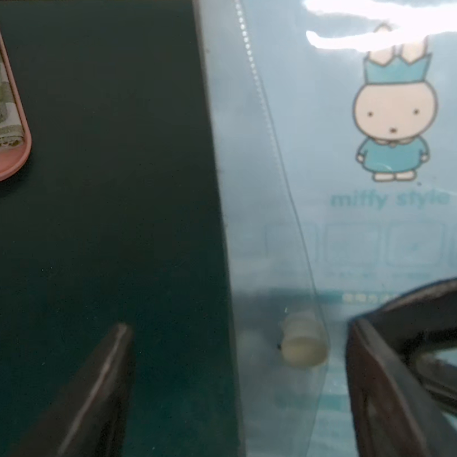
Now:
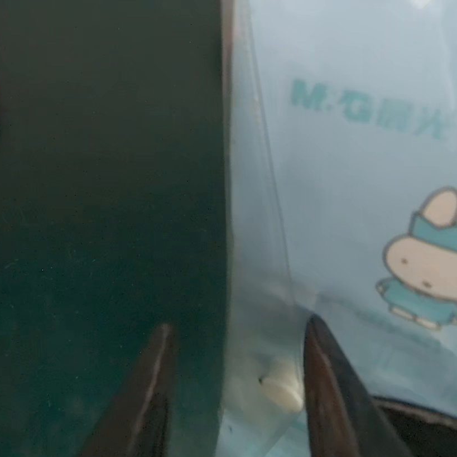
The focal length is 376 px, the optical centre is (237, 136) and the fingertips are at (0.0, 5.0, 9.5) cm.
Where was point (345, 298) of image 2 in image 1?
[338, 193]
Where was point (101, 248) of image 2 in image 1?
[131, 255]
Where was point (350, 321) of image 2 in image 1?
[346, 213]
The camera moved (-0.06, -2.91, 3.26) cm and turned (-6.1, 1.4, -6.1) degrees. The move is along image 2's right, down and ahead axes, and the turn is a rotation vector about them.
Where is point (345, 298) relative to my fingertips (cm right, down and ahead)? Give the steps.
Match in image 1: (338, 193)
Lens distortion: small
With the camera's turn undone = (338, 193) rotated by (6.1, -1.4, 6.1) degrees = (323, 162)
Disparity in y = 162 - 298 = -136 px
Pixels from centre = 162 - 136 = 26 px
Depth = (focal length × move down - pixels from centre × move ahead) / disparity = (376 × (-2.91) - 26 × 3.26) / (-136) = (-1094.16 - 84.76) / (-136) = -1178.92 / (-136) = 8.7 cm
Right of the camera ≈ 2.5 cm
Down from the camera ≈ 3.5 cm
From the fingertips = (right, down, depth) - fingertips = (2.5, 3.5, 8.7) - (0.0, 5.0, 9.5) = (2.5, -1.5, -0.8) cm
Between the fingers? maybe
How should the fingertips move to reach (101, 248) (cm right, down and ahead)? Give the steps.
Match in image 1: (131, 255)
Lens distortion: small
With the camera's turn undone = (131, 255) rotated by (6.1, -1.4, 6.1) degrees = (114, 201)
Disparity in y = 201 - 248 = -47 px
Pixels from centre = 201 - 136 = 65 px
Depth = (focal length × move down - pixels from centre × move ahead) / disparity = (376 × (-2.91) - 65 × 3.26) / (-47) = (-1094.16 - 211.9) / (-47) = -1306.06 / (-47) = 27.8 cm
Right of the camera ≈ -10.0 cm
Down from the camera ≈ 7.8 cm
From the fingertips = (right, down, depth) - fingertips = (-10.0, 7.8, 27.8) - (0.0, 5.0, 9.5) = (-10.0, 2.8, 18.3) cm
Between the fingers? no
